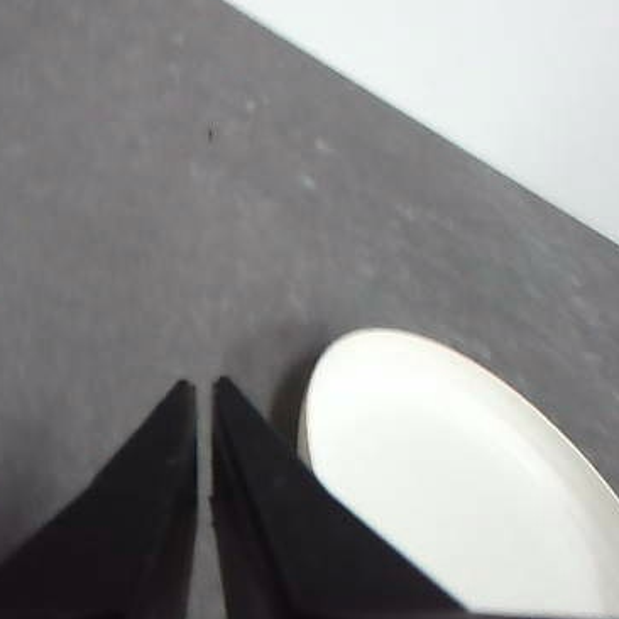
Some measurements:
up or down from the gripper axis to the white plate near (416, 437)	Down
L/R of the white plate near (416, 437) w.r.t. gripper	Right
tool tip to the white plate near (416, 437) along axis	194 mm
